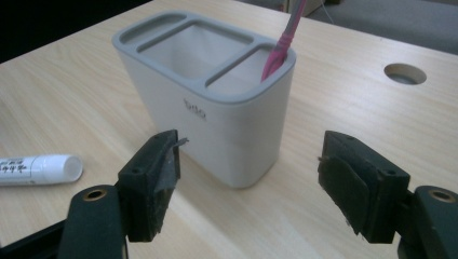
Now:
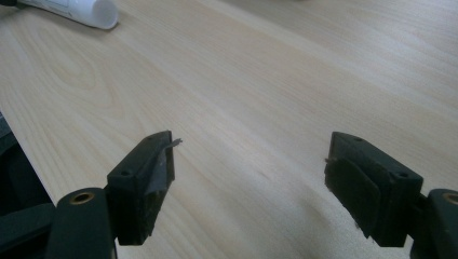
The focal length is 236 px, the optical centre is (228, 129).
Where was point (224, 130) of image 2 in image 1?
out of view
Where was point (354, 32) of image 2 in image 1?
[276, 240]
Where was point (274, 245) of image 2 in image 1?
out of view
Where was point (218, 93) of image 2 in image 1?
out of view
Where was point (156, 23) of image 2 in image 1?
hidden
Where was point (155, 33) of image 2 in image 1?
hidden
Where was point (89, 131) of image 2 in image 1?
out of view
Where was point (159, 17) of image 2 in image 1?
hidden
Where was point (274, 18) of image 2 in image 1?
[204, 213]
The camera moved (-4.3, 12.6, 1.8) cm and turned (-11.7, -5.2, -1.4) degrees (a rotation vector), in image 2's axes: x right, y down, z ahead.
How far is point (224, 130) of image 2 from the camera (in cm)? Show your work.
In image 1: out of view, so can't triangulate
Depth ≈ 15.3 cm
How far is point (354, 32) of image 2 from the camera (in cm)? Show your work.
In image 1: (276, 240)
Lens distortion: small
With the camera's turn undone = (276, 240) rotated by (11.7, 5.2, 1.4) degrees = (293, 189)
Shift in y = 189 - 32 = 157 px
Pixels from centre = 189 - 129 = 60 px
Depth = (focal length · move down - pixels from centre · move ahead) / shift = (236 · 12.6 - 60 · 1.8) / 157 = (2973.6 - 108) / 157 = 2865.6 / 157 = 18.3 cm
